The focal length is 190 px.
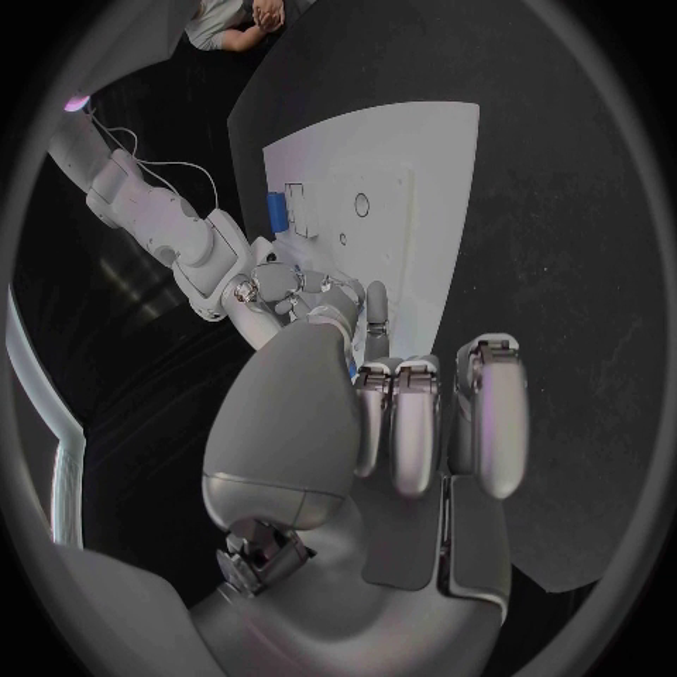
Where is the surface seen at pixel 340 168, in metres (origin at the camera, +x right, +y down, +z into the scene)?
(0.000, -0.151, 0.179)

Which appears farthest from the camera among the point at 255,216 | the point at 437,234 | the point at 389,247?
the point at 255,216

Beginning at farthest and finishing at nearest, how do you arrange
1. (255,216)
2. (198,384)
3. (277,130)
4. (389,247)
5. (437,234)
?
(198,384), (255,216), (277,130), (389,247), (437,234)

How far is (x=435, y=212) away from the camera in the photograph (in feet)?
0.445

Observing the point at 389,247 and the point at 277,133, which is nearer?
the point at 389,247

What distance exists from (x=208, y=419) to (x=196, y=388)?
7.74 inches

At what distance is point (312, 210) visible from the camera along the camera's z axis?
9.65 inches

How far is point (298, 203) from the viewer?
25.4 centimetres

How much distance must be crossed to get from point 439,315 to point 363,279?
0.311 feet

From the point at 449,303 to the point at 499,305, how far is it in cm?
4.8

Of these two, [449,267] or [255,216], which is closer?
[449,267]

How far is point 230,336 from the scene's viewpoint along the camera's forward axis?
1065mm

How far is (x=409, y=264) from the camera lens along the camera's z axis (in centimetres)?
17.5

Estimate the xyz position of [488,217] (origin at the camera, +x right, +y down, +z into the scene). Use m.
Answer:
(0.113, -0.074, 0.108)

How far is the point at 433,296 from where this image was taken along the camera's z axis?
0.552 feet

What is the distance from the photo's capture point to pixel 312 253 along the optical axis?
11.84 inches

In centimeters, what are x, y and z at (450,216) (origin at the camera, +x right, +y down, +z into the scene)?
(8.9, -8.0, 12.7)

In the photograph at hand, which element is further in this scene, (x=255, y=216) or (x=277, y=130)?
(x=255, y=216)

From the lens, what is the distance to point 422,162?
0.408 feet

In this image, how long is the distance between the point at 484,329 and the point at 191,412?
1074mm

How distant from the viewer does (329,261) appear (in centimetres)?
27.5

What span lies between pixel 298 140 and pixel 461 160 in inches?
8.90

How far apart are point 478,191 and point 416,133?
0.209 ft
